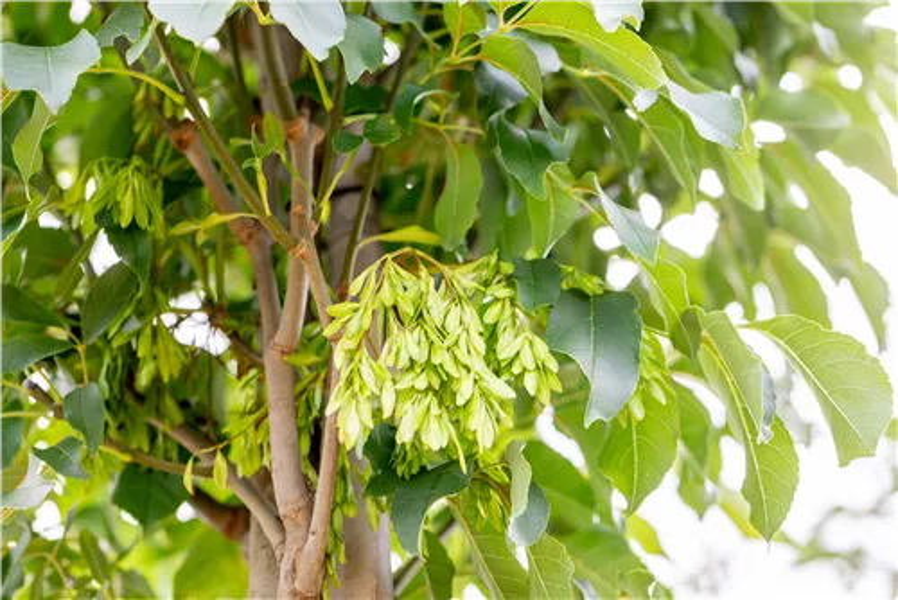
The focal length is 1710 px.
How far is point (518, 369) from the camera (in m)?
1.025
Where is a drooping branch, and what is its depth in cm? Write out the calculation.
Pixel: (234, 482)
Opposite edges: (155, 419), (284, 539)
Span in the image = sqrt((284 - 155)^2 + (539 - 419)^2) = 176 px
Actual span ≈ 12.1 cm
Distance = focal length * actual span / span in the image = 1710 * 12.1 / 176 = 117.6 cm
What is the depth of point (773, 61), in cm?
151.4
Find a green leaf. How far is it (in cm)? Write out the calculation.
Pixel: (748, 424)
Opposite edges: (715, 313), (782, 523)
Span in the image = sqrt((782 - 715)^2 + (523 - 313)^2) = 220 px
Actual span ≈ 14.4 cm
Distance = focal length * actual span / span in the image = 1710 * 14.4 / 220 = 111.9 cm
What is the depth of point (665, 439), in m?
1.157
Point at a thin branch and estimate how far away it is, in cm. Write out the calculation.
Pixel: (221, 146)
Opposite edges: (155, 31), (284, 247)
Span in the image = sqrt((284 - 155)^2 + (247 - 31)^2) = 252 px
Actual span ≈ 15.4 cm
Distance = focal length * actual span / span in the image = 1710 * 15.4 / 252 = 104.5 cm
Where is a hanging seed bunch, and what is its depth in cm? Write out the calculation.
Pixel: (433, 354)
Opposite edges: (336, 361), (546, 347)
Span in the image = sqrt((546 - 336)^2 + (361 - 347)^2) = 210 px
Actual span ≈ 12.2 cm
Distance = focal length * actual span / span in the image = 1710 * 12.2 / 210 = 99.3 cm
